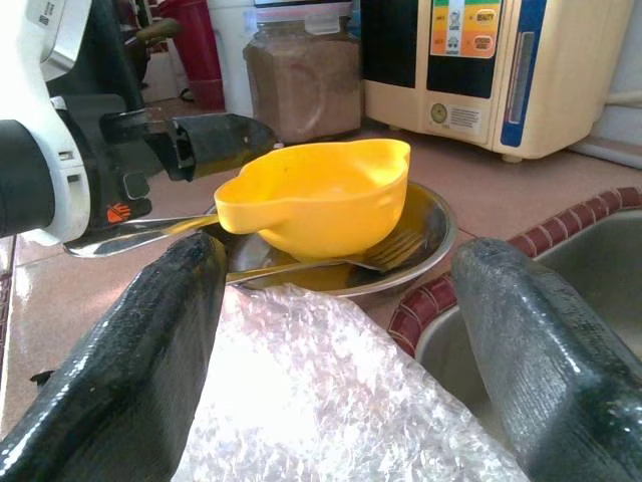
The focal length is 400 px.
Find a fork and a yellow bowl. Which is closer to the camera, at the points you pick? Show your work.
Fork: pixel (402, 243), depth: about 25.8 cm
Yellow bowl: pixel (326, 200), depth: about 21.2 cm
Depths: 21.2 < 25.8
Closer: yellow bowl
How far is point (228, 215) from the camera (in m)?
0.21
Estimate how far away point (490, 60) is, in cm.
33.3
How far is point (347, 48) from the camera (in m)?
0.43
